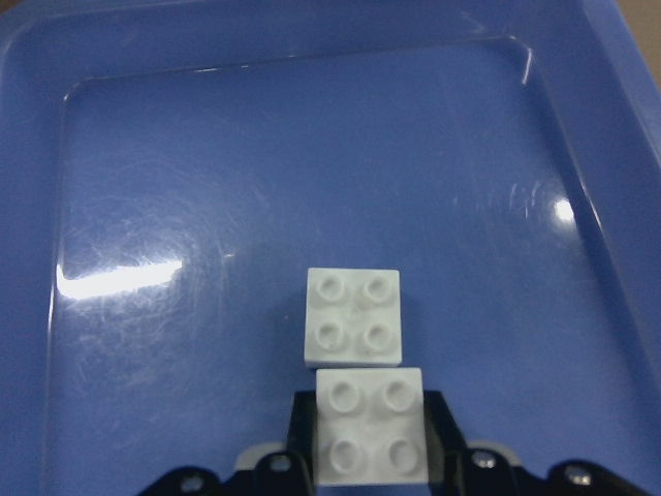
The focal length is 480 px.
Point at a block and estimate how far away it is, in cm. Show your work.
Location: (352, 305)
Opposite edges: (306, 317), (400, 317)
Span in pixels = 400 - 306 = 94 px
Real span ≈ 3.2 cm
Depth = focal length · real span / span in pixels = 480 · 3.2 / 94 = 16.3 cm
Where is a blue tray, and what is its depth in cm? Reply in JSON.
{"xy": [200, 152], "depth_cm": 20.7}
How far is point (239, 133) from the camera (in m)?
0.210
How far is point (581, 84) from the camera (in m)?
0.205
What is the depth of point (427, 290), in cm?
18.6
